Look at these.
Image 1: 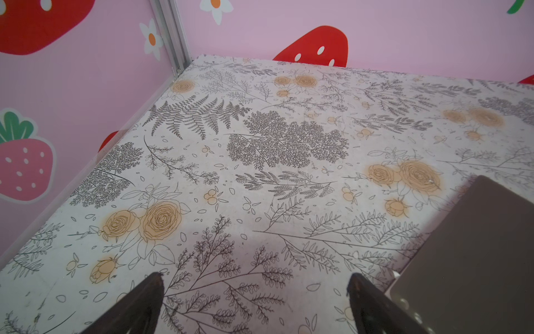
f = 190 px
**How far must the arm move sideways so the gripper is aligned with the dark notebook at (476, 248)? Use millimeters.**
173 right

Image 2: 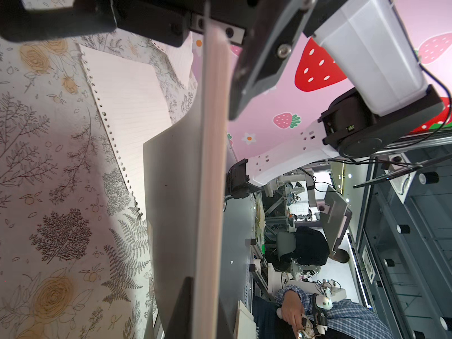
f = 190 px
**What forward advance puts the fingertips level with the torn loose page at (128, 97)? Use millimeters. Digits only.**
285

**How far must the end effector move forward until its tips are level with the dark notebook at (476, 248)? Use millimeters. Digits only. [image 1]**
46

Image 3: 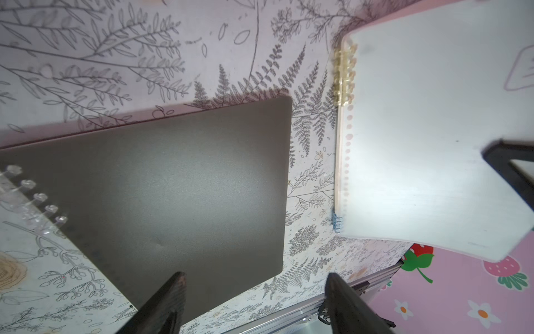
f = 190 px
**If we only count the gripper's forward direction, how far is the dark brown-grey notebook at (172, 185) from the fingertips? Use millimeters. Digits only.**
61

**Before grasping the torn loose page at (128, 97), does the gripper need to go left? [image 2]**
Yep.

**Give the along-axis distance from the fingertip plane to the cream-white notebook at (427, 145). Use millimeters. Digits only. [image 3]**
106

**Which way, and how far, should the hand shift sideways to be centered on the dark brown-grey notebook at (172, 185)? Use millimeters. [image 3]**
67 left

